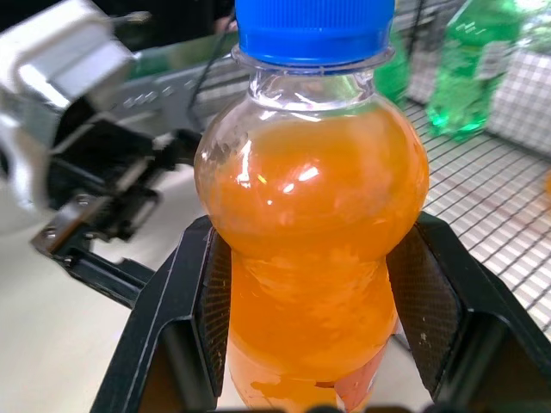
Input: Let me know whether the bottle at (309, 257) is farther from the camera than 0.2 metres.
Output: No.
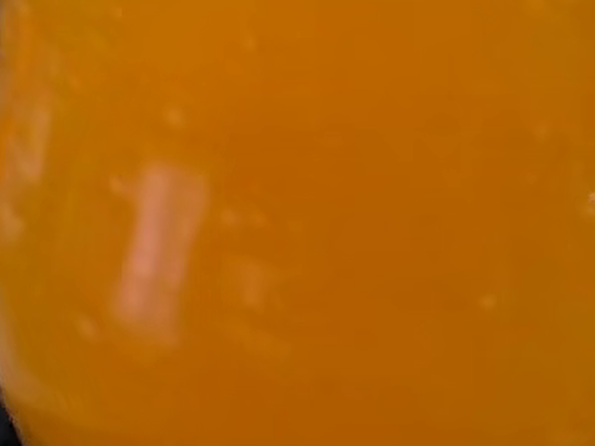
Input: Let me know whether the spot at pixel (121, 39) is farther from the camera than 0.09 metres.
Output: No.
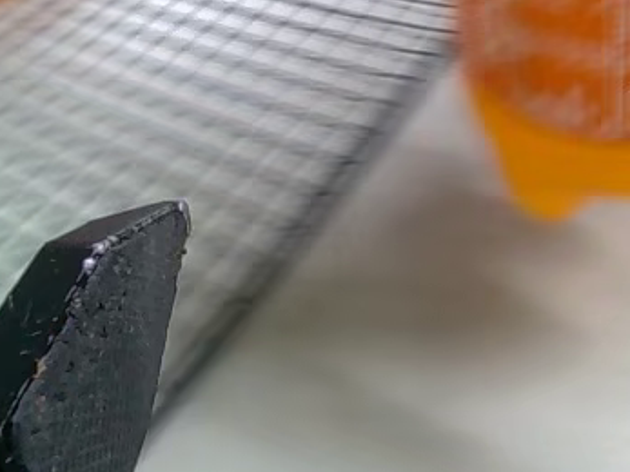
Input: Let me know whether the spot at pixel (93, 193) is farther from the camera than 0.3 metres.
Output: No.
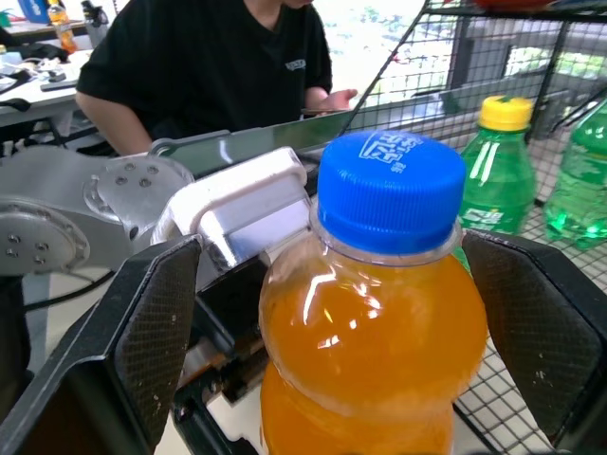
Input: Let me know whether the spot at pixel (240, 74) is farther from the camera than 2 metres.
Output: No.
